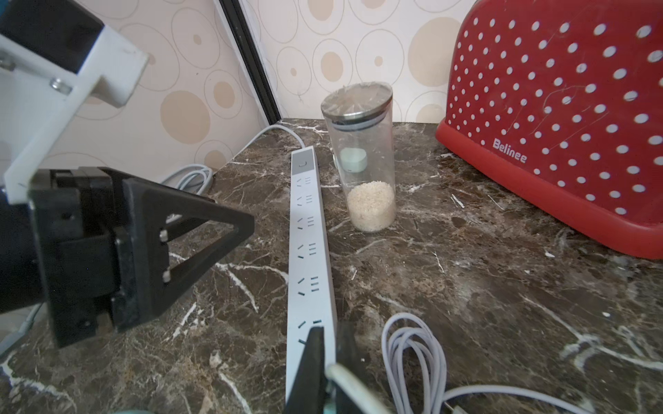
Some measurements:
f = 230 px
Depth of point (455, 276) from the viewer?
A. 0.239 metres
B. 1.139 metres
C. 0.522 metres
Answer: A.
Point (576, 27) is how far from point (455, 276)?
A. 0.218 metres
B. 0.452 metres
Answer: A.
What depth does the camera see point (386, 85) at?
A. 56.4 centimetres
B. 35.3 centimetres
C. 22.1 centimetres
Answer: C.
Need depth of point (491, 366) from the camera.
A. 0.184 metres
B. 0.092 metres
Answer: A.
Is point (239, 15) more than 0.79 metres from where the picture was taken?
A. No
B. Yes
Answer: A.
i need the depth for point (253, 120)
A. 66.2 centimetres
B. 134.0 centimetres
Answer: A.
